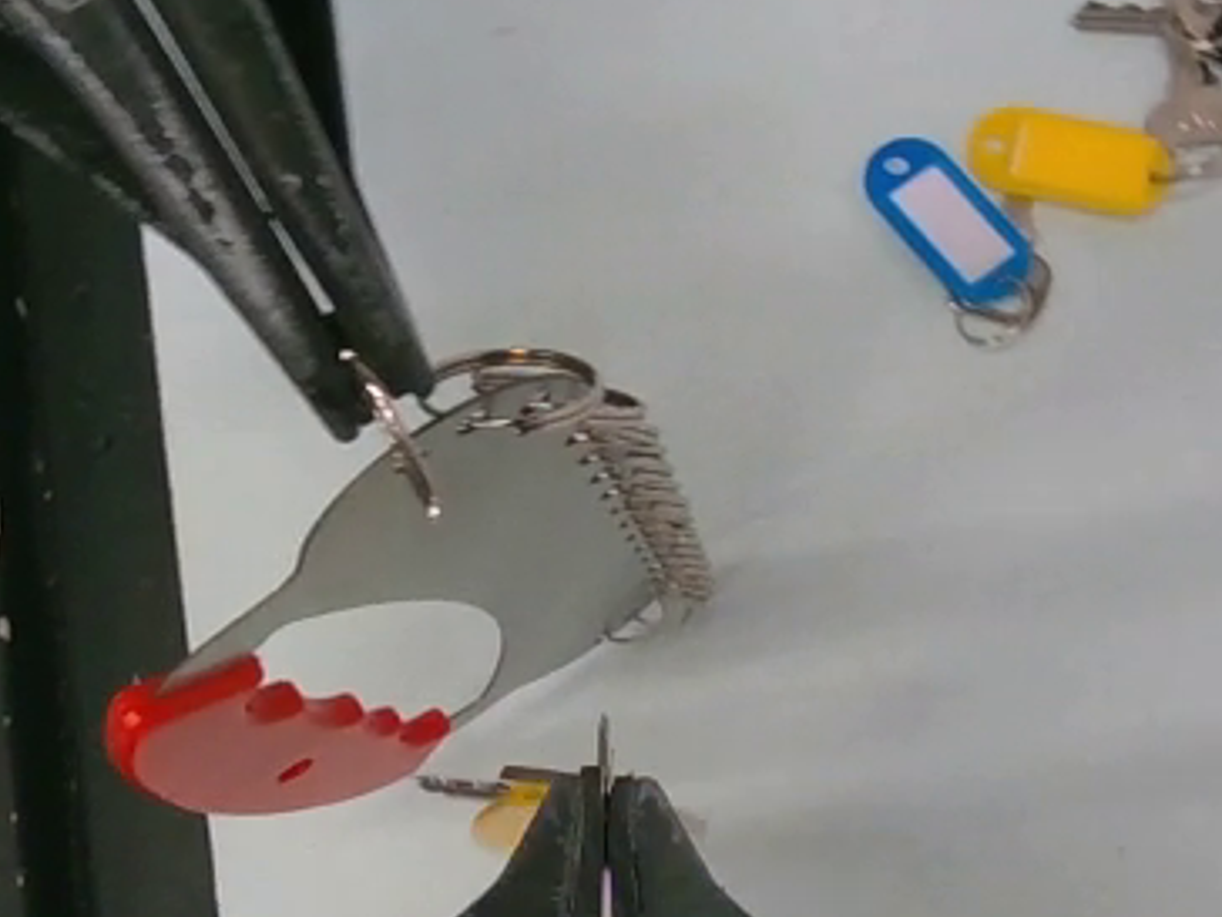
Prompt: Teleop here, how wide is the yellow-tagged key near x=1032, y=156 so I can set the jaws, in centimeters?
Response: 2.1 cm

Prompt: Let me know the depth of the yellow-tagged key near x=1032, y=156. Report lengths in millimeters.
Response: 314 mm

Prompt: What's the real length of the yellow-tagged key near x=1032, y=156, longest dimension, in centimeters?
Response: 4.9 cm

